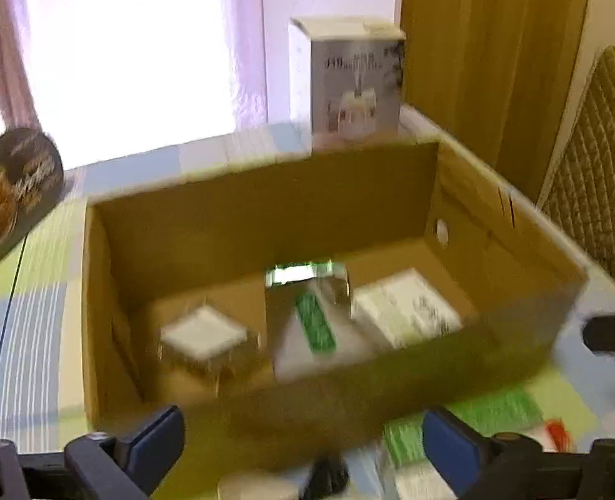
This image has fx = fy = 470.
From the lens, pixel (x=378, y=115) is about 648 mm away.
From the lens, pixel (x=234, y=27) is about 1397 mm away.
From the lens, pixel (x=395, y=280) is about 432 mm away.
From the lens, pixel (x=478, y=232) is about 413 mm away.
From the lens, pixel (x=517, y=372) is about 343 mm away.
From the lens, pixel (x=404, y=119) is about 784 mm away.
